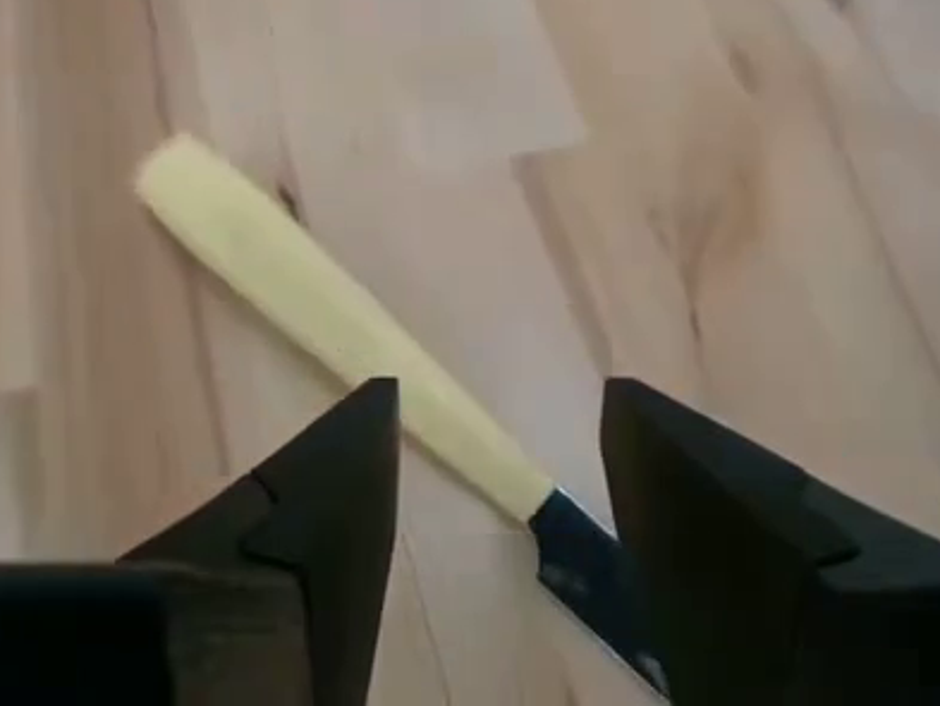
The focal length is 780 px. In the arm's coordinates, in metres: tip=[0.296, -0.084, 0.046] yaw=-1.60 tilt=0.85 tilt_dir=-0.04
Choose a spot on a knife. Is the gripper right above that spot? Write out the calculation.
Knife: pixel (221, 216)
Going straight down, the gripper lands at: (484, 487)
Offset right in the image ≈ -0.057 m
Offset up in the image ≈ 0.057 m
Image right, in the arm's axes = (cos(yaw), sin(yaw)) = (cos(-1.60), sin(-1.60)) = (-0.029, -1.000)
Image up, in the arm's axes = (-sin(yaw), cos(yaw)) = (1.000, -0.029)
Move = offset right × image right + offset up × image up = -0.057 × (-0.029, -1.000) + 0.057 × (1.000, -0.029) = (0.059, 0.055) m
Target = tip + move = (0.296, -0.084) + (0.059, 0.055) = (0.355, -0.029) m
Length of the move = √(0.059² + 0.055²) = 0.081 m
Lined up (within 0.02 m)? 0.081 ≥ 0.02, so no
